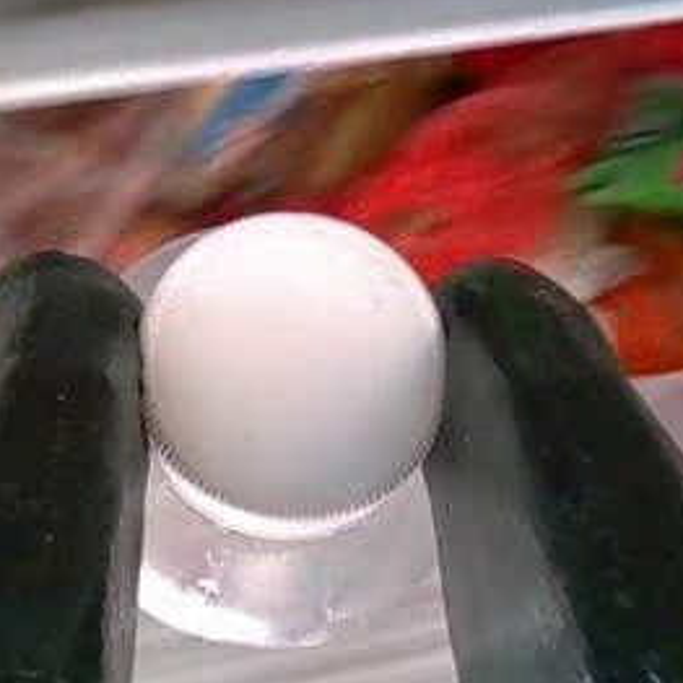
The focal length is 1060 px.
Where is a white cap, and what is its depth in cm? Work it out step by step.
Location: (292, 333)
Edge pixels: (293, 214), (293, 538)
Size in pixels = 538 − 214 = 324 px
Actual size ≈ 2.9 cm
Depth = focal length × actual size / size in pixels = 1060 × 2.9 / 324 = 9.5 cm
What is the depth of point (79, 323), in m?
0.091
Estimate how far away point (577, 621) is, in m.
0.061
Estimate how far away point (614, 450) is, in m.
0.071
